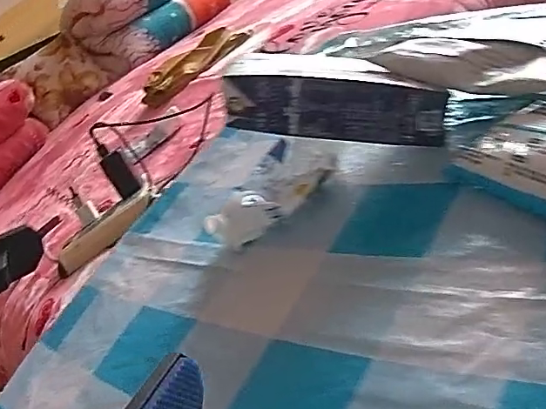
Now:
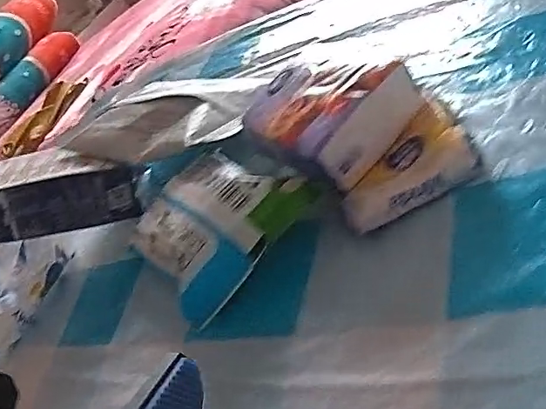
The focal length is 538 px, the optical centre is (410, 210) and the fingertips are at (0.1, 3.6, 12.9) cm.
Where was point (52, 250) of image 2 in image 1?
[327, 155]
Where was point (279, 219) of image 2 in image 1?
out of view
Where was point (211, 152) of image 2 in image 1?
out of view
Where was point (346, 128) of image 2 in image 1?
out of view
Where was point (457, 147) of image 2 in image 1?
out of view
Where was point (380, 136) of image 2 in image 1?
out of view
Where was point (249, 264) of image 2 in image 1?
out of view
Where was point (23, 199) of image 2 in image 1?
[320, 94]
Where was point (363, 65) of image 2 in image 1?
out of view
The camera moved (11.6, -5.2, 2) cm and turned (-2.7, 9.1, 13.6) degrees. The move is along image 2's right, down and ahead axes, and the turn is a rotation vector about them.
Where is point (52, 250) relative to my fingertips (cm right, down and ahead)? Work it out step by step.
In image 1: (327, 155)
Lens distortion: too large to triangulate
Depth by eye ≈ 27.6 cm
Right of the camera ≈ -22.0 cm
Down from the camera ≈ 2.4 cm
From the fingertips = (right, down, depth) − fingertips = (-22.0, 2.4, 27.6) − (0.1, 3.6, 12.9) = (-22.1, -1.2, 14.7) cm
Between the fingers? no
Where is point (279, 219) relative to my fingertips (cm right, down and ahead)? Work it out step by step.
In image 1: out of view, so can't triangulate
Depth by eye ≈ 20.6 cm
Right of the camera = (x − centre x) × depth / focal length = (279 − 410) × 20.6 / 538 = -5.0 cm
Down from the camera = (y − centre y) × depth / focal length = (219 − 210) × 20.6 / 538 = 0.3 cm
From the fingertips = (right, down, depth) − fingertips = (-5.0, 0.3, 20.6) − (0.1, 3.6, 12.9) = (-5.1, -3.3, 7.7) cm
Between the fingers? no
